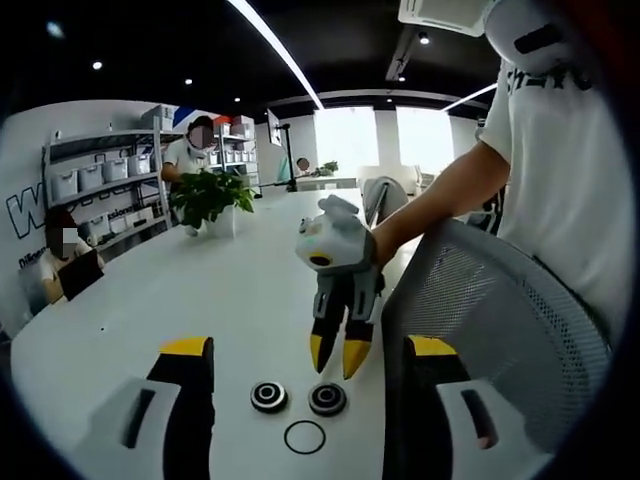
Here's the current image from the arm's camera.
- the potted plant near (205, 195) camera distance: 29.1 inches
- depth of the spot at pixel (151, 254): 28.3 inches
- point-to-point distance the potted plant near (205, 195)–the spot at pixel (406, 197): 33.9 inches
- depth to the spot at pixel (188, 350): 3.2 inches
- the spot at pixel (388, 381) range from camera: 9.0 inches
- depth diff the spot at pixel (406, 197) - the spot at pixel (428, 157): -161.4 inches
